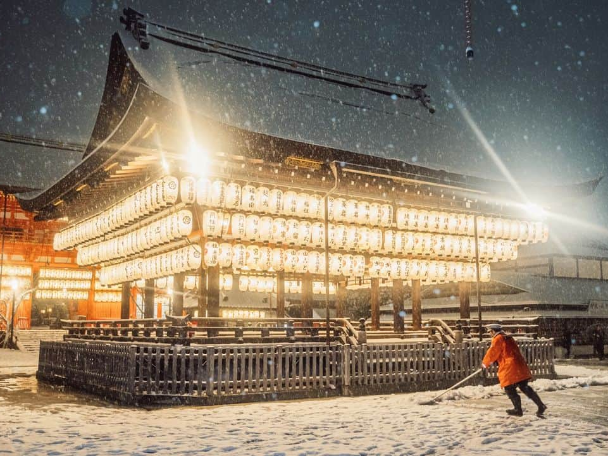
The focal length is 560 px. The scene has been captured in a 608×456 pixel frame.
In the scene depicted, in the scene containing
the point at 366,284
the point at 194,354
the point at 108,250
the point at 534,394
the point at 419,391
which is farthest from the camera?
the point at 366,284

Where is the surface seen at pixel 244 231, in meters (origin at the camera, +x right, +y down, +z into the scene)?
(-1.65, 0.09, 15.61)

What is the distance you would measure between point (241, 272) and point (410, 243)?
5.89 metres

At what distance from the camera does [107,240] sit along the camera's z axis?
20215 millimetres

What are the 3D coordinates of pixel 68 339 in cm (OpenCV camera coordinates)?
(-788, 373, 1883)

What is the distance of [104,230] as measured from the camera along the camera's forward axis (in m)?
19.0

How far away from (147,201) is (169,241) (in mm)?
1278

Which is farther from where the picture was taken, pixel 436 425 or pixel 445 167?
pixel 445 167

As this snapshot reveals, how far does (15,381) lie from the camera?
1710 cm

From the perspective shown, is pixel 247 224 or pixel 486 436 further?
pixel 247 224

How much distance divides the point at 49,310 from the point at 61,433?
33.6m

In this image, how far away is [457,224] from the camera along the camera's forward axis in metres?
19.9

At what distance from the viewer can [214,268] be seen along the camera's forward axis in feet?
50.7

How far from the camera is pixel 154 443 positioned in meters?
7.81

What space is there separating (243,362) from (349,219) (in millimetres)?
6689

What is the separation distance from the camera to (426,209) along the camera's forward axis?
1950 centimetres

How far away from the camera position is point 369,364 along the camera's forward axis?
14306 mm

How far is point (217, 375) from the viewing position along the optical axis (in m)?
12.0

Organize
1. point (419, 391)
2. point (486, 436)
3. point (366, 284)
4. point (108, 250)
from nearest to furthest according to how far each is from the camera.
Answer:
point (486, 436)
point (419, 391)
point (108, 250)
point (366, 284)

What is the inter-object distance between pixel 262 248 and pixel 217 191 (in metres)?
2.32

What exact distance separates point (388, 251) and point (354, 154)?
344 centimetres

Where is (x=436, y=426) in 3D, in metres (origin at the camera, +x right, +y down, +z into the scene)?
(2.12, 3.17, 8.96)

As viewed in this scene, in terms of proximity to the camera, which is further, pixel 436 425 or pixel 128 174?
pixel 128 174
